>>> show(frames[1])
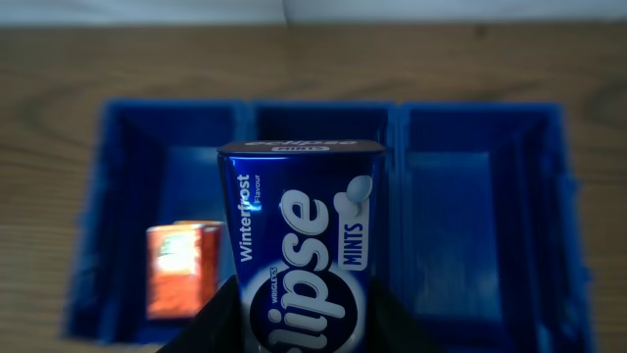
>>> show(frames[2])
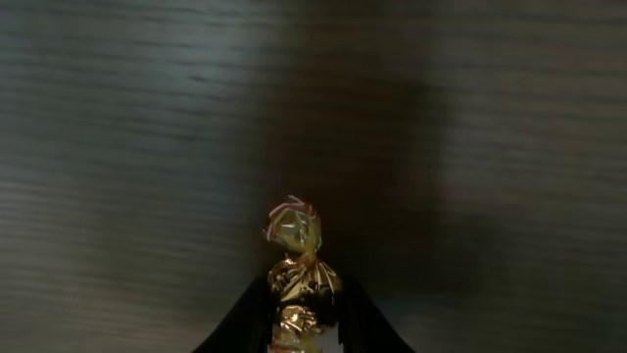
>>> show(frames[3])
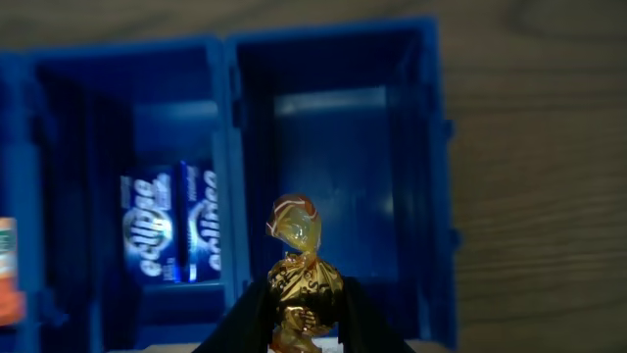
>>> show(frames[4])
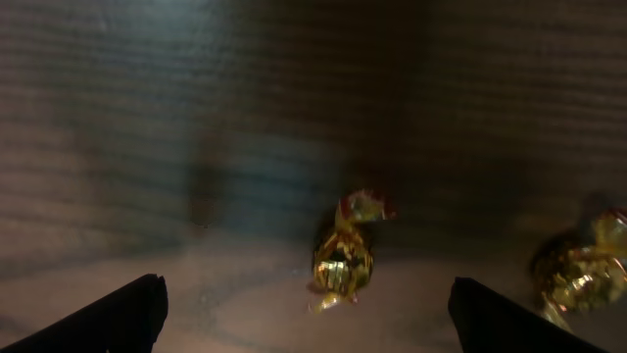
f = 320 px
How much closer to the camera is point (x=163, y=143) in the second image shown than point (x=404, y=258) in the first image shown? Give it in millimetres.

102 mm

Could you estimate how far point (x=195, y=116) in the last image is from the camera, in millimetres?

88 mm

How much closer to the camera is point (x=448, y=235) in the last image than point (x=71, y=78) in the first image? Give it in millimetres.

218 mm

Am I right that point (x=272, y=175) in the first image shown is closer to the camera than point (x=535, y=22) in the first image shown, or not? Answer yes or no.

Yes

